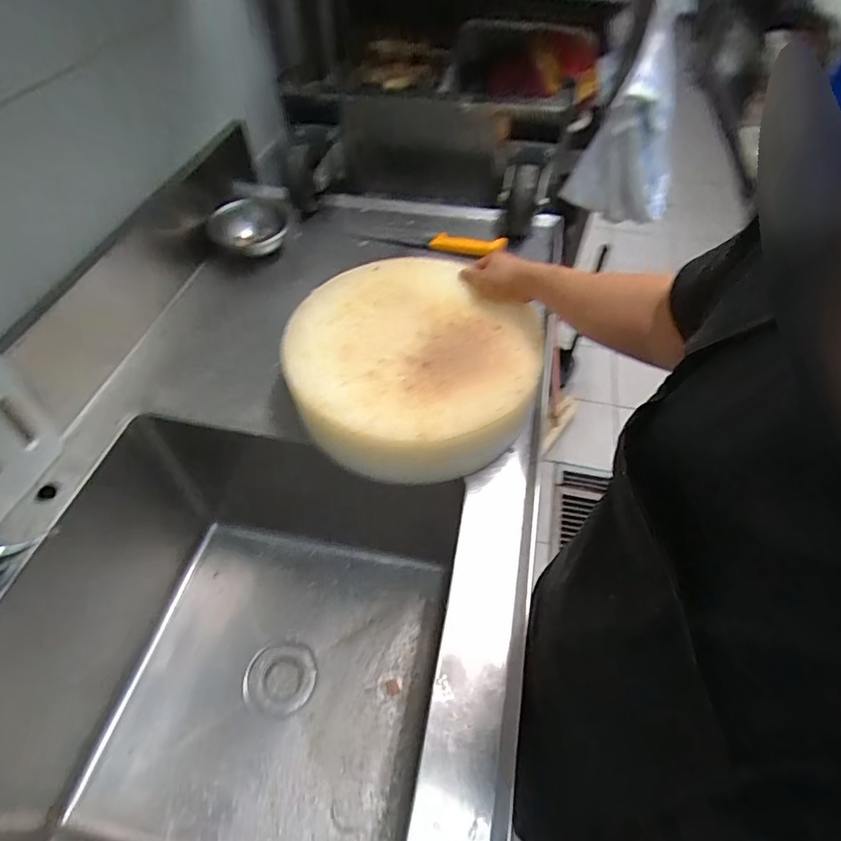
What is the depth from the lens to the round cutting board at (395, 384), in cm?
72.4
